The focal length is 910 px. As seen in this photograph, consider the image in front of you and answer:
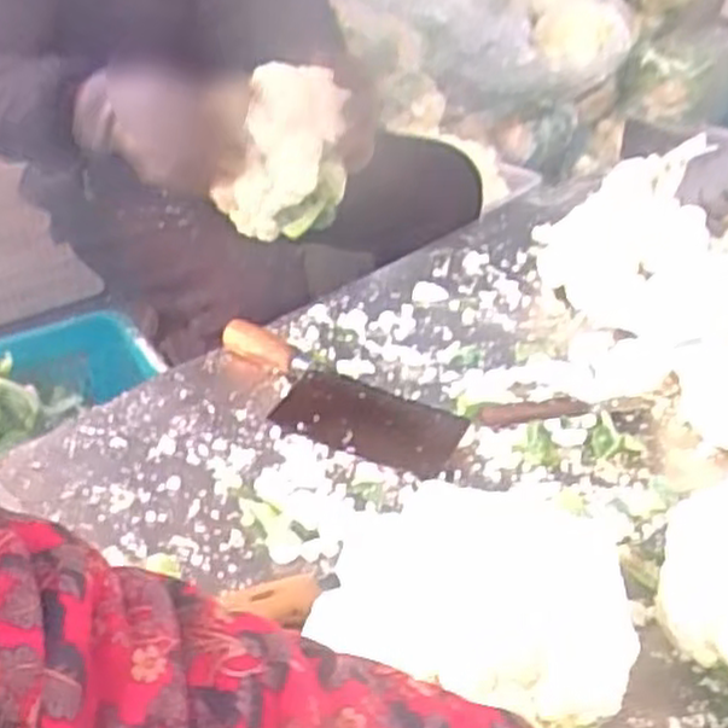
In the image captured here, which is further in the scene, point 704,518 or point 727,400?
point 727,400

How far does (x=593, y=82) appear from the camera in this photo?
1.82 meters

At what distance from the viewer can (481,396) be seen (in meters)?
0.89

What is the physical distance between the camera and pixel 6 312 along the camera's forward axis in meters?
1.71

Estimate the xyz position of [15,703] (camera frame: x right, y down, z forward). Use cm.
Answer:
(-9.0, 8.8, 22.9)

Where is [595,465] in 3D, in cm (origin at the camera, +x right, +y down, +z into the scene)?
(20.4, 9.0, 80.4)

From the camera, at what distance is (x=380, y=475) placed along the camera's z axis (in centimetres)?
77.6

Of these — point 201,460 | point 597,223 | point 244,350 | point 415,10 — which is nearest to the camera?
point 201,460

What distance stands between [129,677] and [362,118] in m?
0.83

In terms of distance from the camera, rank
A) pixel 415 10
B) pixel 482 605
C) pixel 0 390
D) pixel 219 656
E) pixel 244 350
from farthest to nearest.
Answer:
pixel 415 10, pixel 0 390, pixel 244 350, pixel 482 605, pixel 219 656

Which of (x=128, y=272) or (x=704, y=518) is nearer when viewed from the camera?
(x=704, y=518)

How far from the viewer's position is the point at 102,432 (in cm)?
80.4

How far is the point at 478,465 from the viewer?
0.81m

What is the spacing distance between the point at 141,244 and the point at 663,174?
715mm

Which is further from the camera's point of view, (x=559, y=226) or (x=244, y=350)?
(x=559, y=226)

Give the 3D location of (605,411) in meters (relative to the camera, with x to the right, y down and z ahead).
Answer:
(0.226, 0.044, 0.857)

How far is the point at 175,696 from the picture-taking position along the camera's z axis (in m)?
0.28

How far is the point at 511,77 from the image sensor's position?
66.87 inches

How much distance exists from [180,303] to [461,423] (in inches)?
15.12

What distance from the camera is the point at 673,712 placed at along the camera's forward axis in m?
0.60

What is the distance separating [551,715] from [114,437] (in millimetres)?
468

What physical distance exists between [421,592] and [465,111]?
1.27m

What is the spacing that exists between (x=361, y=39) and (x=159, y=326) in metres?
0.75
